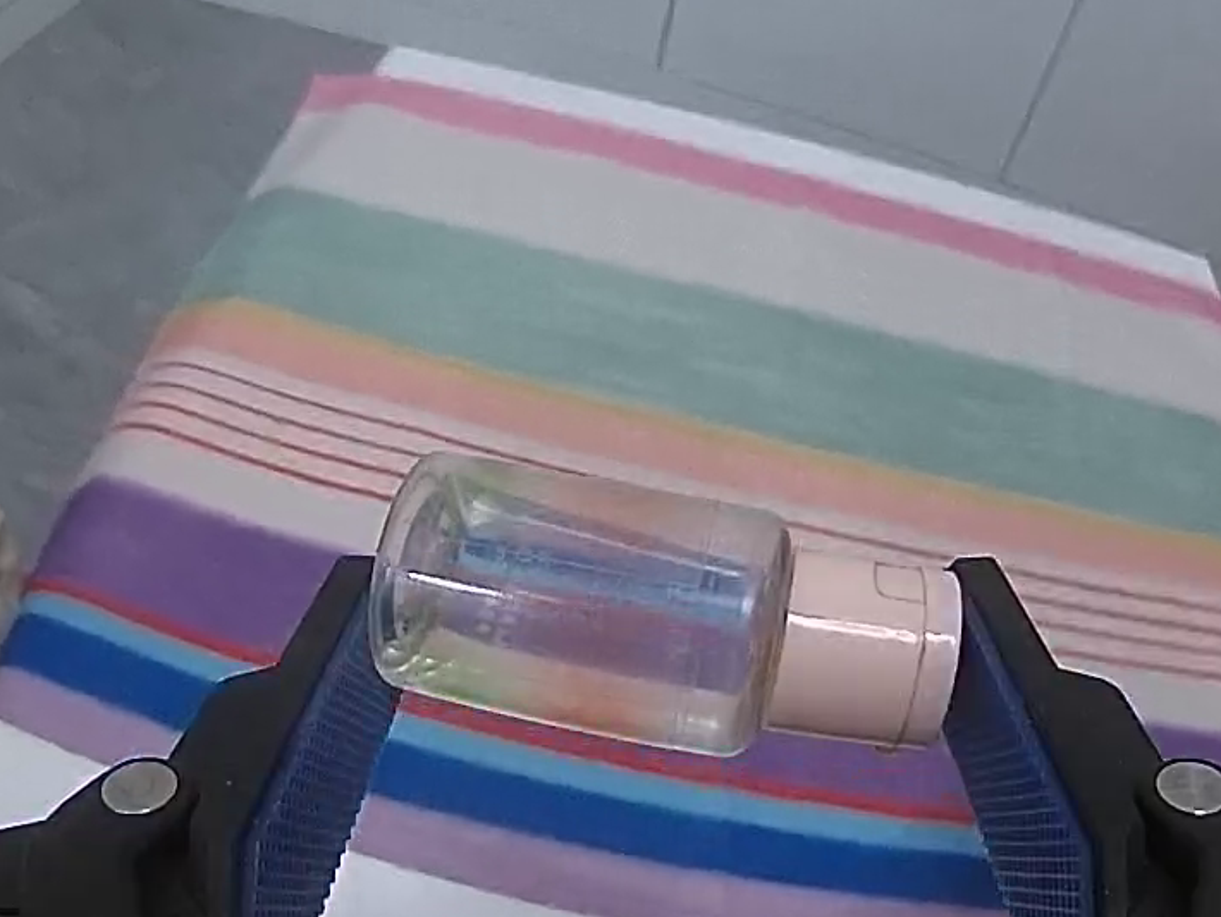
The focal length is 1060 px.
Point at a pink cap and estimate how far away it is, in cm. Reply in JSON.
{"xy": [871, 642], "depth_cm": 9.7}
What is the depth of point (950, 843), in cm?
33.6
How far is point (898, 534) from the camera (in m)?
0.433
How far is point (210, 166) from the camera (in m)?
1.199
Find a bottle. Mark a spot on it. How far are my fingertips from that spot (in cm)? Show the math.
Where the fingertips would meet: pixel (653, 584), depth ≈ 13.1 cm
Bottle: pixel (546, 596), depth ≈ 10.4 cm
Ahead = object depth - fingertip depth = 10.4 - 13.1 = -2.7 cm
Right of the fingertips ≈ -1.1 cm
Down from the fingertips ≈ -0.6 cm
Total distance = √(ahead² + right² + down²) = √((-2.7)² + (-1.1)² + (-0.6)²) = 3.0 cm
